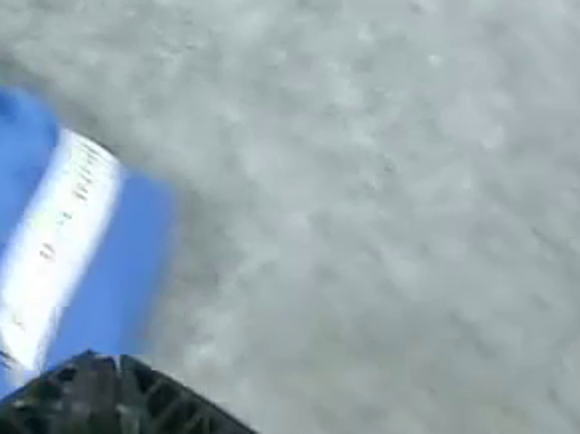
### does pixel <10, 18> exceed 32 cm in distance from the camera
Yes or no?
No

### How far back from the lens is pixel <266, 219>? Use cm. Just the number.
20.7

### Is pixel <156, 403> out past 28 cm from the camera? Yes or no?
No

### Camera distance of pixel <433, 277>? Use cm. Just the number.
22.2

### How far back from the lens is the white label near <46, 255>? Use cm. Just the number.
18.6

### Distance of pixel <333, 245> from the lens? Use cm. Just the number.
21.3

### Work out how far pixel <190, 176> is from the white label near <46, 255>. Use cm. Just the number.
3.7

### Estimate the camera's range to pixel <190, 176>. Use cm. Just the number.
20.0

